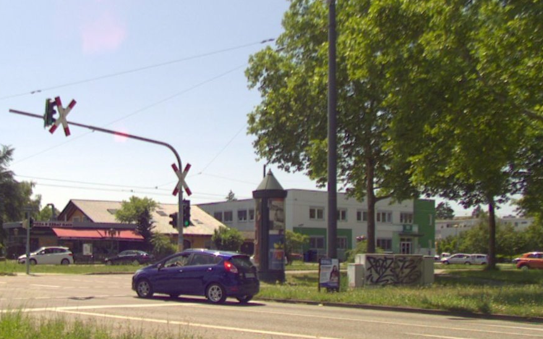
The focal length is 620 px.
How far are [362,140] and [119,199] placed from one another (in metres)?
51.1

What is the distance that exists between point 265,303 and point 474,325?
5259mm

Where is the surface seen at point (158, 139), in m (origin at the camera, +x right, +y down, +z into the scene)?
(-4.18, -1.13, 22.82)

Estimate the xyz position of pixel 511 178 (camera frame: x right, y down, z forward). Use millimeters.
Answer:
(11093, 566, 32699)

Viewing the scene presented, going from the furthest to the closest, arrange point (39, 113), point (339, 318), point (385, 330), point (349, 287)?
point (349, 287) → point (39, 113) → point (339, 318) → point (385, 330)

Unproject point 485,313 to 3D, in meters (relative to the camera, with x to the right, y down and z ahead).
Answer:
(4.93, 3.36, 15.80)

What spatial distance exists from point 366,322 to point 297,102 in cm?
2270

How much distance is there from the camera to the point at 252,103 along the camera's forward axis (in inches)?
1453

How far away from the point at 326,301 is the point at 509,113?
9.66m

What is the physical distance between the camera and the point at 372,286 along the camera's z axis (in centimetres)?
2158

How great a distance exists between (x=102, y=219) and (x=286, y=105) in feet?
111

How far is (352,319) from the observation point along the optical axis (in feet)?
41.0

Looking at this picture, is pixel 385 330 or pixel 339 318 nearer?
pixel 385 330

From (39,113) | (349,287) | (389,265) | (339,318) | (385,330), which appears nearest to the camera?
(385,330)

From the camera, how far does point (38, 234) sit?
198 ft

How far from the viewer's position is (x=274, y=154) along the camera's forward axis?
3429 cm

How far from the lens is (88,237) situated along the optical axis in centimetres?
6914

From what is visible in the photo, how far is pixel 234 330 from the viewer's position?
32.5 ft

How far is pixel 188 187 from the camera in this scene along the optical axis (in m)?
23.6

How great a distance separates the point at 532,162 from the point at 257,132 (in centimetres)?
1539

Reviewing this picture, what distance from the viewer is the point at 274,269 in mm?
16741

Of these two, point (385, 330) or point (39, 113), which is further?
point (39, 113)

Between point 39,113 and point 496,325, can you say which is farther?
point 39,113
